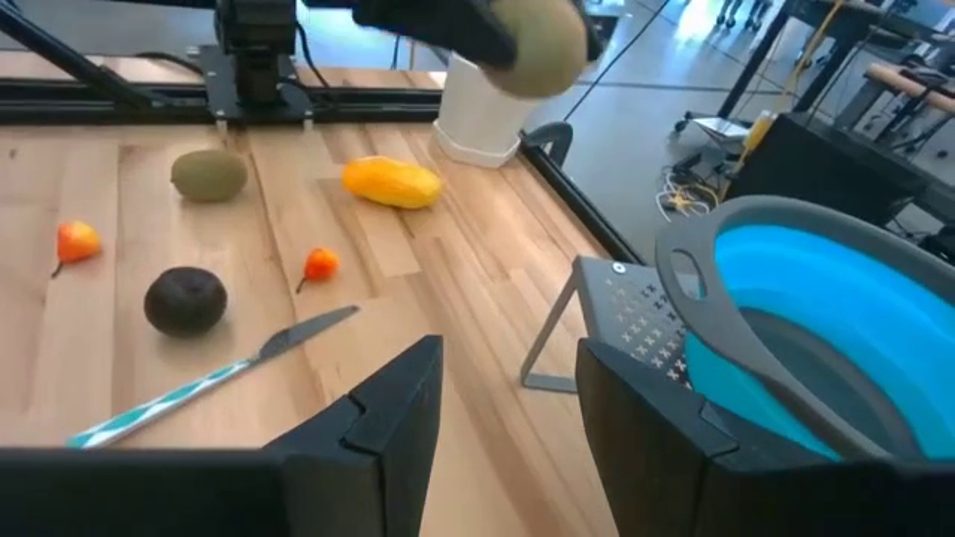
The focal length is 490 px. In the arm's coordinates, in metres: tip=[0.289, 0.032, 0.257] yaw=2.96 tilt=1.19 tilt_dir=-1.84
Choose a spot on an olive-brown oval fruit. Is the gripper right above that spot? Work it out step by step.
Olive-brown oval fruit: at (184, 305)
Where the gripper would land: below the picture
Gap right in the picture ~ -0.192 m
Gap up in the picture ~ 0.187 m
Picture right, in the arm's axes = (cos(yaw), sin(yaw)) = (cos(2.96), sin(2.96)) = (-0.984, 0.181)
Picture up, in the arm's axes = (-sin(yaw), cos(yaw)) = (-0.181, -0.984)
Move = gap right * picture right + gap up * picture up = -0.192 * (-0.984, 0.181) + 0.187 * (-0.181, -0.984) = (0.155, -0.219) m
Target = tip + move = (0.289, 0.032) + (0.155, -0.219) = (0.444, -0.187) m
Distance to move = sqrt(0.155**2 + (-0.219)**2) = 0.268 m
Lined up (within 0.02 m)? 0.268 >= 0.02, so no
